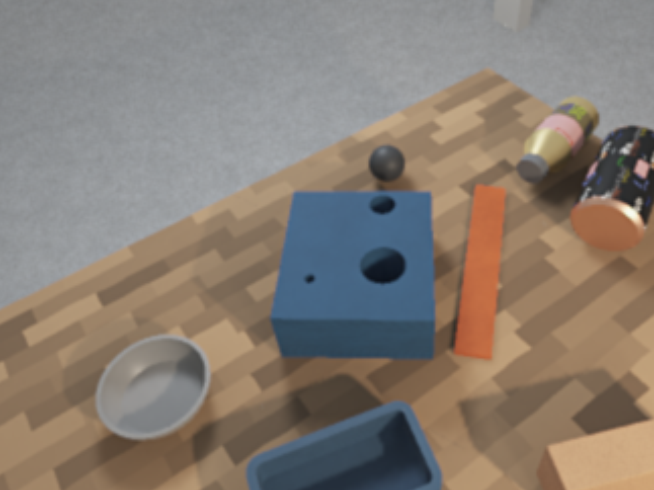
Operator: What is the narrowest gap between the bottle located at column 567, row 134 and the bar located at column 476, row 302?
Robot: about 1.9cm
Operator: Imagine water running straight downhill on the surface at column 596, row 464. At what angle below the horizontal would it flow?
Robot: about 0°
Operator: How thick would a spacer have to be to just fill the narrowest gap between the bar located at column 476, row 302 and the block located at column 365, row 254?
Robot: about 1.8cm
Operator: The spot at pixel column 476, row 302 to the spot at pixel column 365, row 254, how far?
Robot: about 11.3cm
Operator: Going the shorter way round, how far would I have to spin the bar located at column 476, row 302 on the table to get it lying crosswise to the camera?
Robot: about 76°
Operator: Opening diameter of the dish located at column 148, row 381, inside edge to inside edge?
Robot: about 8.3cm
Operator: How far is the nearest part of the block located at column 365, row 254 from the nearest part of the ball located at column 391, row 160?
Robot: about 6.2cm
